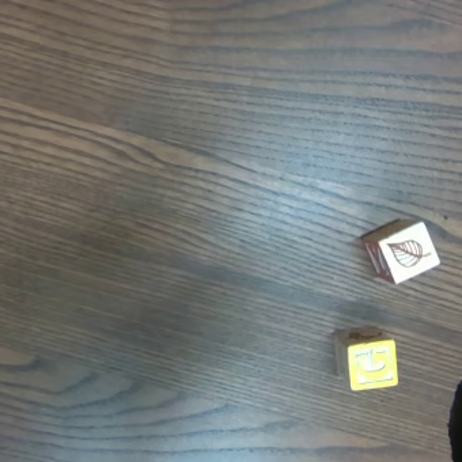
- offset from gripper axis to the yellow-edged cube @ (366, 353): right: 0.09 m and down: 0.11 m
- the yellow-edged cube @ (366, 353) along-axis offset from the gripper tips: 0.14 m
